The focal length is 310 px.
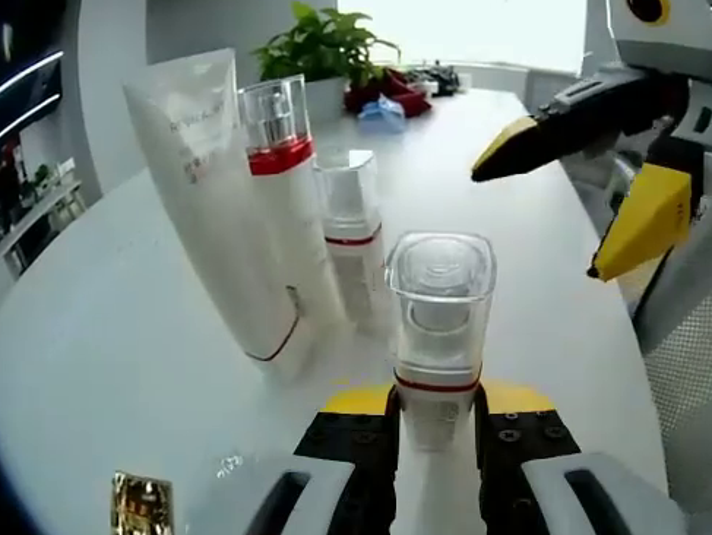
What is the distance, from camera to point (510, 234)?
0.287 m

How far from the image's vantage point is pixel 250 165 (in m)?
0.153

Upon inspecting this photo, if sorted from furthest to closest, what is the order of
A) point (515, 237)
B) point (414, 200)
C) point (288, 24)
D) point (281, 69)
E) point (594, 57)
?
point (288, 24)
point (594, 57)
point (281, 69)
point (414, 200)
point (515, 237)

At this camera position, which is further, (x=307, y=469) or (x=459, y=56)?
(x=459, y=56)

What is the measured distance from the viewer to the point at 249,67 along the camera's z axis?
6.894 feet

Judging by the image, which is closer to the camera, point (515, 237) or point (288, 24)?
point (515, 237)

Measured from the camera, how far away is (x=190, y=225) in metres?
0.115

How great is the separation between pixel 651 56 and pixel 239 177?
0.725 ft

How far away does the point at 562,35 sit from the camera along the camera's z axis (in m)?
1.248

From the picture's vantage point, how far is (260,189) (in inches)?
6.21

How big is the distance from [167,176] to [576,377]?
244mm

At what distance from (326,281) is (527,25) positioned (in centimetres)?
219.3

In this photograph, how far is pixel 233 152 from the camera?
125mm

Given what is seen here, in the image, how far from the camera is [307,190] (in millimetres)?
170

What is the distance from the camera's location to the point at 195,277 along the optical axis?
303 mm

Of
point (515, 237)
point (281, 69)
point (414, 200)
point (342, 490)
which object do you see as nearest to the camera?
point (342, 490)

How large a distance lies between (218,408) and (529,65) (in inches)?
89.43

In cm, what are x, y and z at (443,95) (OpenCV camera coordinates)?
(34.4, -73.6, 113.7)

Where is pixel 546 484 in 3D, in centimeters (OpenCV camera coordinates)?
(3.5, 4.6, 4.3)

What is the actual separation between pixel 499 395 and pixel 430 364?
0.032 meters

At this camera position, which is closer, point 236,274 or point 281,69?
point 236,274

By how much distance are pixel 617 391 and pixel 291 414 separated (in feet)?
0.687

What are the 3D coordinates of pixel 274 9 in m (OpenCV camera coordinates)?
(-0.790, -1.945, 1.731)
